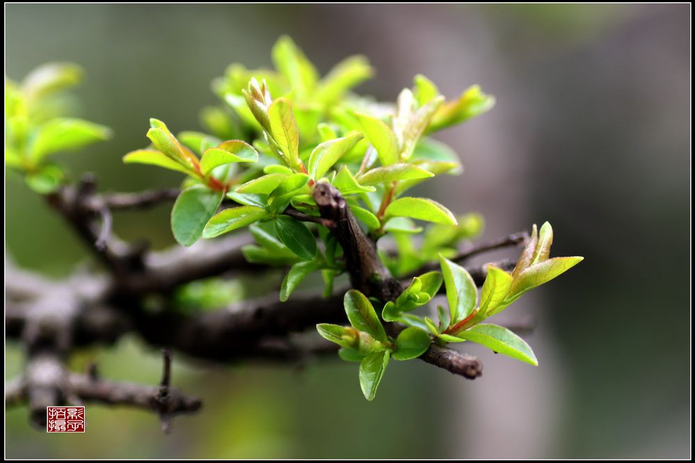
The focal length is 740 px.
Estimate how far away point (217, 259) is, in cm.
25.6
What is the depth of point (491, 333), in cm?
16.8
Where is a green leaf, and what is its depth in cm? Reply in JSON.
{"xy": [500, 341], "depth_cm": 16.3}
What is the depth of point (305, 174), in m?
0.16
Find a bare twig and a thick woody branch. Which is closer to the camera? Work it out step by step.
Bare twig: pixel (133, 199), depth ≈ 23.2 cm
Thick woody branch: pixel (355, 247), depth ≈ 17.0 cm
Depths: 17.0 < 23.2
Closer: thick woody branch
